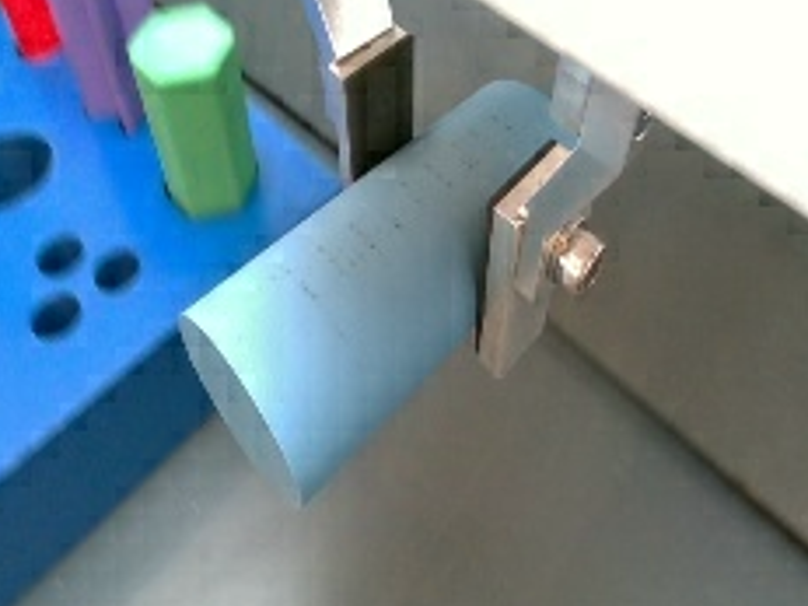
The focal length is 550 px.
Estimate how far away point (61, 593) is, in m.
0.215
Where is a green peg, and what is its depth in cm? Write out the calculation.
Pixel: (197, 103)
Edge pixels: (149, 120), (245, 101)
Apparent size = sqrt((245 - 149)**2 + (120 - 101)**2) = 98 px
Physical size ~ 3.8 cm
Depth = focal length * physical size / apparent size = 550 * 3.8 / 98 = 21.3 cm
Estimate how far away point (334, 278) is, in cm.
10.8
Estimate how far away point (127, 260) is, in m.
0.234
